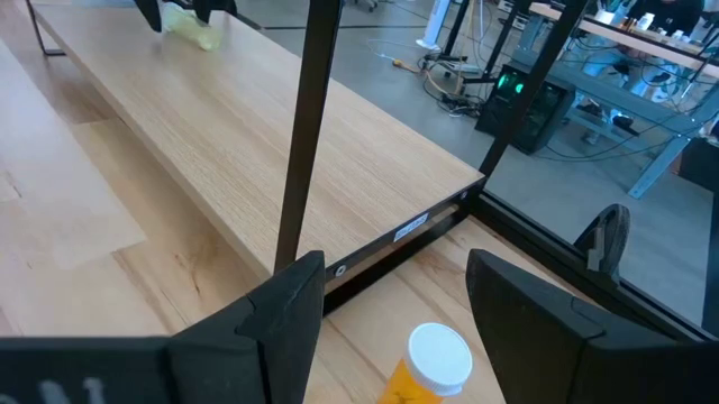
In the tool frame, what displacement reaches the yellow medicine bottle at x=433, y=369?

16 millimeters right, 55 millimeters down, 14 millimeters forward

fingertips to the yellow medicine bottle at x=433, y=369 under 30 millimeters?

no

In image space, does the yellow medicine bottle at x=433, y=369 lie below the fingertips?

yes

